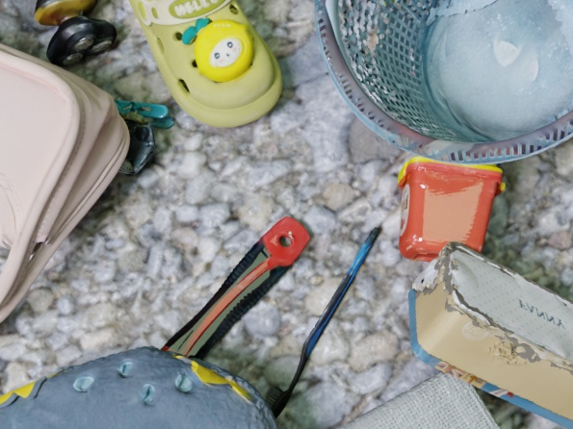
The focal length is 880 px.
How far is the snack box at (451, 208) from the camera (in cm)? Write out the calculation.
Edges: (398, 185), (505, 185)
Actual span across the view ≈ 8.5 cm
Apparent span = 505 − 398 = 107 px
Distance from the camera = focal length × actual span / apparent span = 880 × 8.5 / 107 = 69.9 cm
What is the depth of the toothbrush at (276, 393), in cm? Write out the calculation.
Edges: (381, 229), (270, 406)
Actual span across the view ≈ 17.2 cm
Apparent span = √((381 − 270)² + (406 − 229)²) = 209 px
Distance from the camera = focal length × actual span / apparent span = 880 × 17.2 / 209 = 72.4 cm
